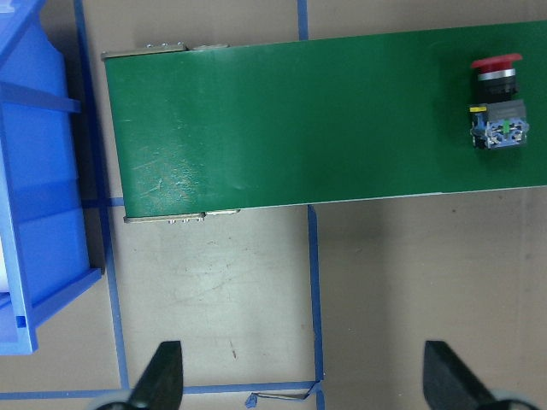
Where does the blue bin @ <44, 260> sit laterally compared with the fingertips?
Roughly 23.3cm to the left.
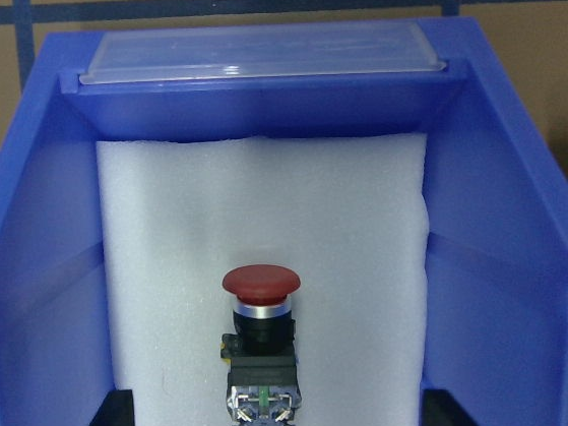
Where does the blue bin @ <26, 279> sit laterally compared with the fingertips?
Roughly 9.3cm to the left.
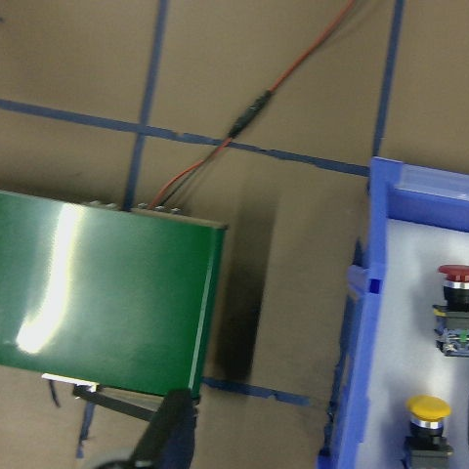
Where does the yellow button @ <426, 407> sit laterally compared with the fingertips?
Roughly 10.2cm to the right.
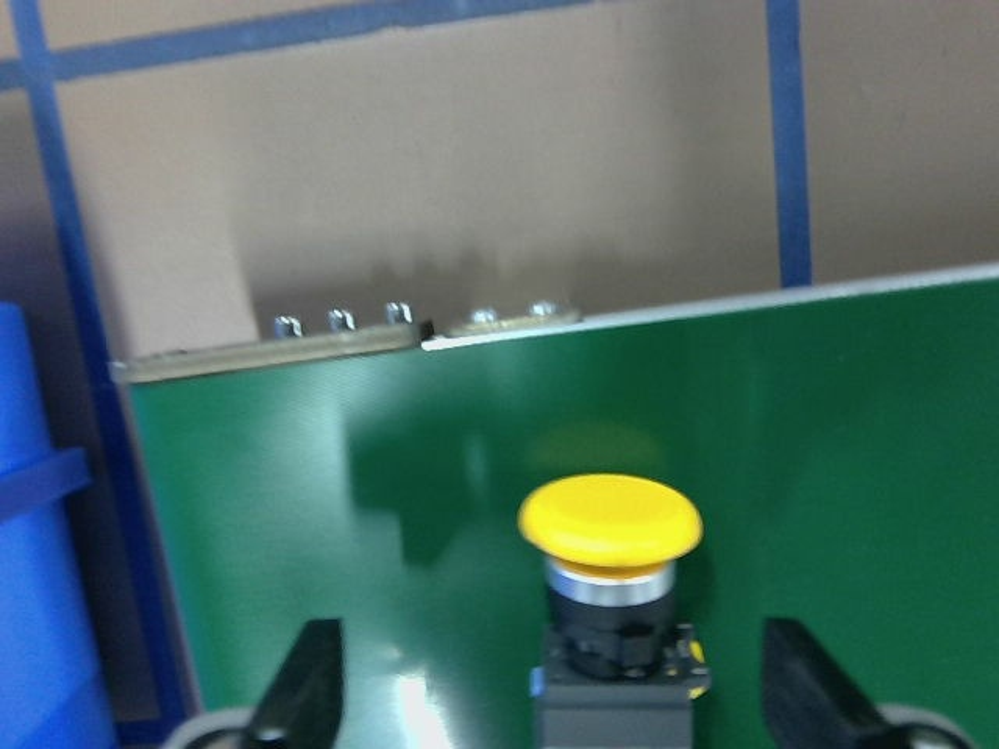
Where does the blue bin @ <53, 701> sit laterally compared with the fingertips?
Roughly 16.5cm to the left.
